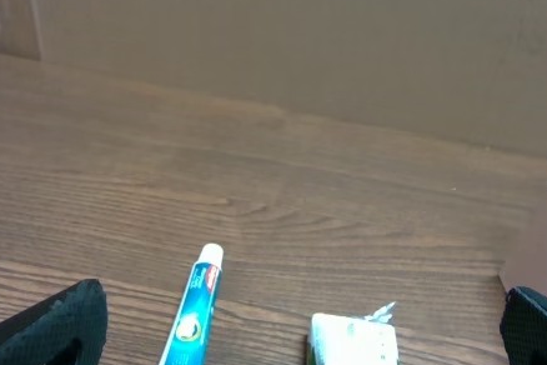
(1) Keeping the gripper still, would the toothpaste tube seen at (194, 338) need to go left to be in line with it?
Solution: No.
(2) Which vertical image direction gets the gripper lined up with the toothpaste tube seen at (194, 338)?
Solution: Down.
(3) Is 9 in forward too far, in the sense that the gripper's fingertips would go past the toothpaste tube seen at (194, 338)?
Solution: Yes.
